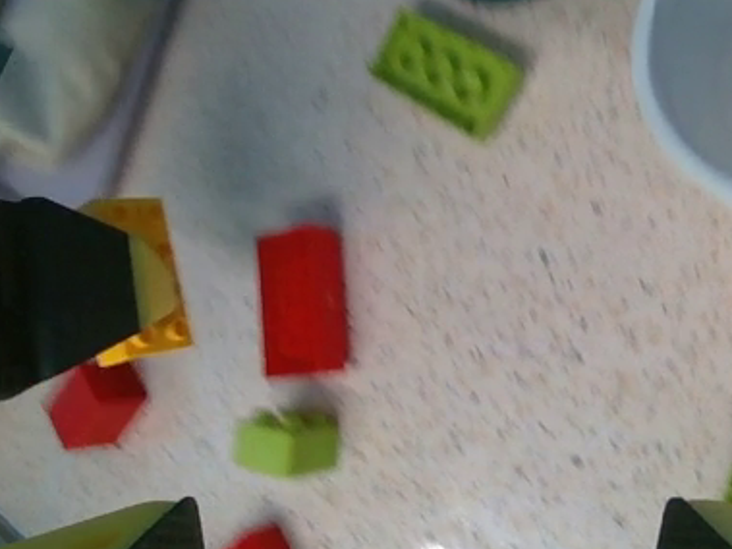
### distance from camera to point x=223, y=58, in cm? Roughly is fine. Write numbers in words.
forty centimetres

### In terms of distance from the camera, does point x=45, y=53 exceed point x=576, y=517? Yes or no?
yes

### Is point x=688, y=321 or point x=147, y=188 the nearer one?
point x=688, y=321

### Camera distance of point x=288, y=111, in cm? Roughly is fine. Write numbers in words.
thirty-six centimetres

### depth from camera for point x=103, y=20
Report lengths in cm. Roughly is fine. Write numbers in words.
thirty-nine centimetres

